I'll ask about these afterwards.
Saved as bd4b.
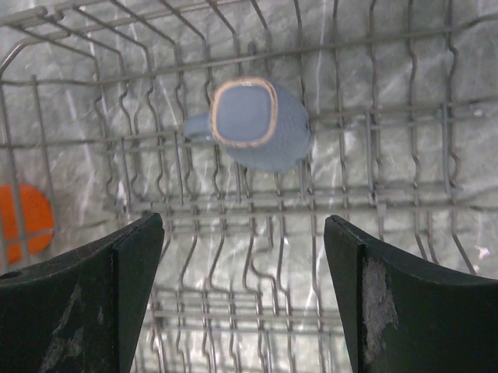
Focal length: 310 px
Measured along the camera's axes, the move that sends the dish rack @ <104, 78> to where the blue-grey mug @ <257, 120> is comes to 0.155 m to the right, 0.070 m down and 0.127 m back.
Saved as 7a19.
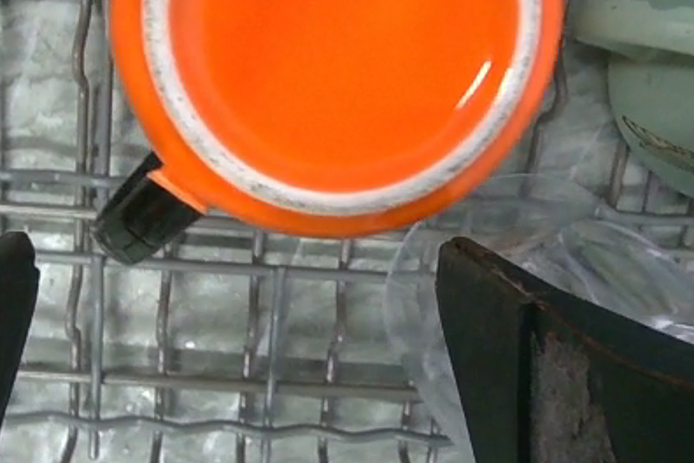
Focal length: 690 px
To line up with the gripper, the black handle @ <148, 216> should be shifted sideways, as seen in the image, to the right.
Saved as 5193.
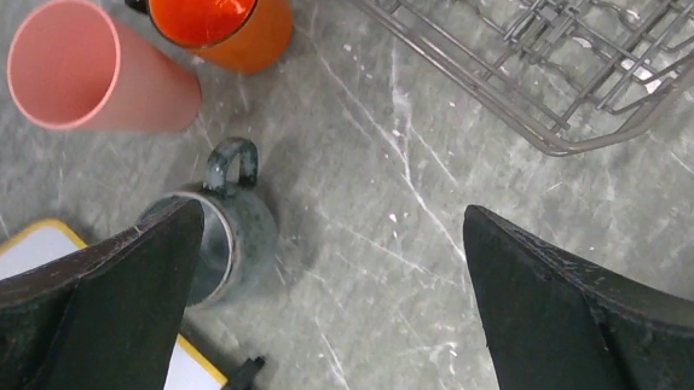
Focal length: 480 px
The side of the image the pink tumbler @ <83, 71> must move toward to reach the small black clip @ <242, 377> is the right.
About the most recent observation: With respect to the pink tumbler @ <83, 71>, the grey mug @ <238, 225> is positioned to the right in the frame.
